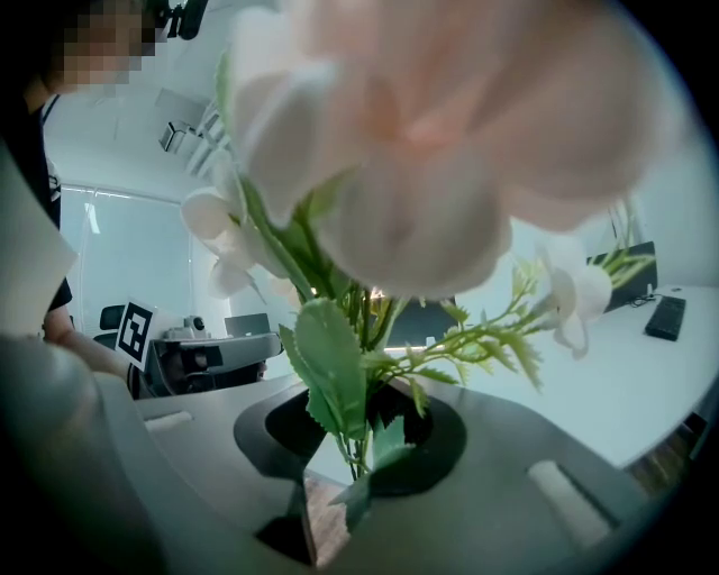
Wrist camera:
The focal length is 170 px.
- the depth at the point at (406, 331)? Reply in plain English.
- From where the picture was taken, the point at (406, 331) is about 27.0 in away.
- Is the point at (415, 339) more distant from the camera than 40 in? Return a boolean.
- false
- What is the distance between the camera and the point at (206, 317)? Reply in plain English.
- The camera sees the point at (206, 317) at a depth of 54.2 in.
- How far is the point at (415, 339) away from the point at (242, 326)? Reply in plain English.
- As the crow flies, the point at (415, 339) to the point at (242, 326) is 52.1 in.
